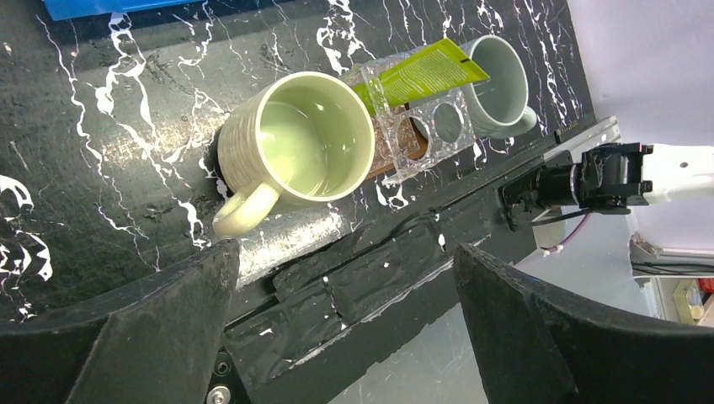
(1) What lateral offset separates the lime-green toothpaste tube from the gripper's fingertips (cm)? Tell me briefly.
Solution: From here, 6.4 centimeters right.
(2) How far forward until the jaws are level with the lime-green toothpaste tube (cm)? Tell me briefly.
Solution: 15.0 centimeters from the fingertips.
(3) Are my fingertips within 36 centimeters of the green mug?
Solution: yes
